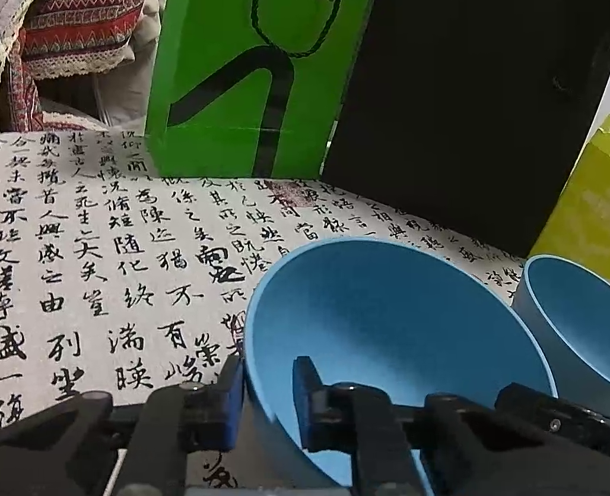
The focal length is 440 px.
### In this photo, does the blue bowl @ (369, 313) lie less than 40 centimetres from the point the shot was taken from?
Yes.

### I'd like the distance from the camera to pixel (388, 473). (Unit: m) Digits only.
0.066

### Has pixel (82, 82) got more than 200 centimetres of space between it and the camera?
No.

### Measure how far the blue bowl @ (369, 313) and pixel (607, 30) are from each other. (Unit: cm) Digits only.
38.1

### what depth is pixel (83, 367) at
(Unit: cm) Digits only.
21.1

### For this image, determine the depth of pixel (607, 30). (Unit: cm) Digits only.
33.0

